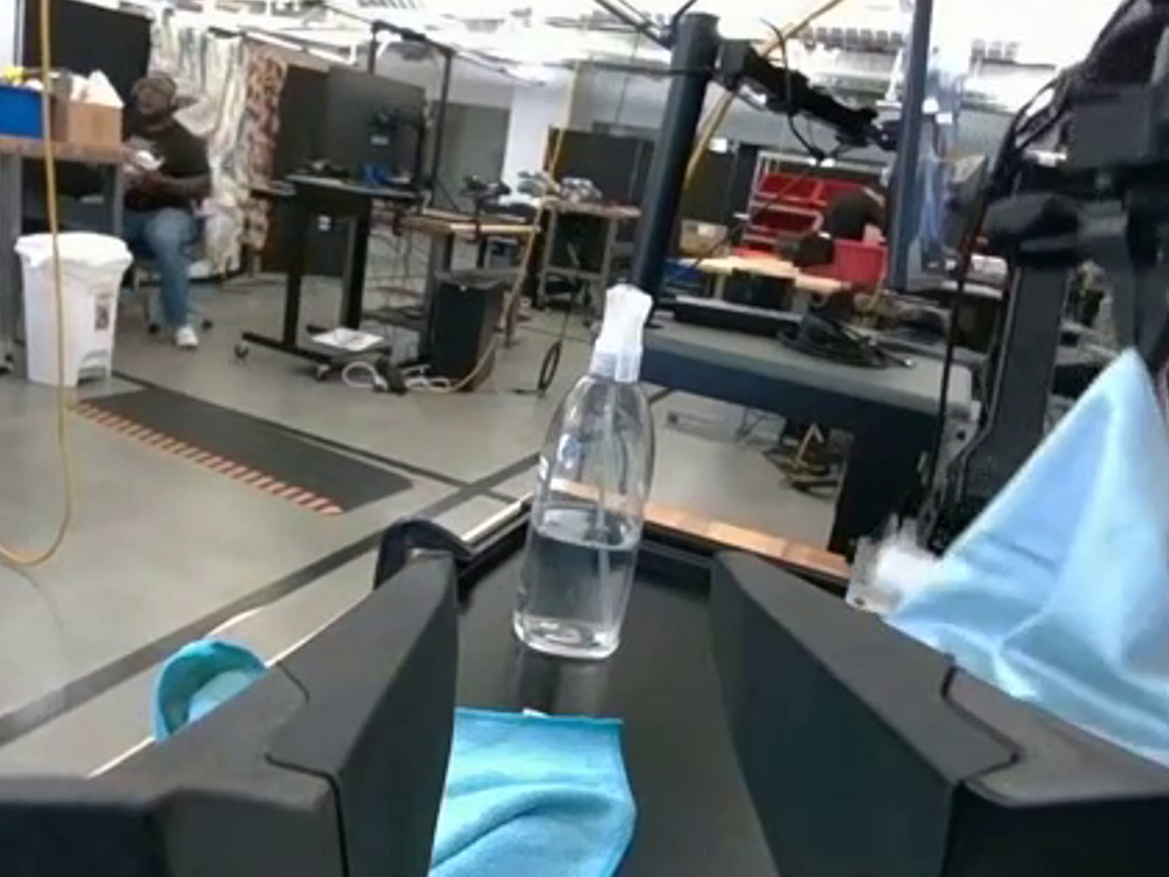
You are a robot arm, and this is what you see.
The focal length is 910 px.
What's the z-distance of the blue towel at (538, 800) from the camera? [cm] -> about 45.1cm
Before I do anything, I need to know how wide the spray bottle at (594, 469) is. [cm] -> about 7.7cm
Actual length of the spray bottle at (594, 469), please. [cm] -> about 25.4cm
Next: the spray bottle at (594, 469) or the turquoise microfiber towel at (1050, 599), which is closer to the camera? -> the turquoise microfiber towel
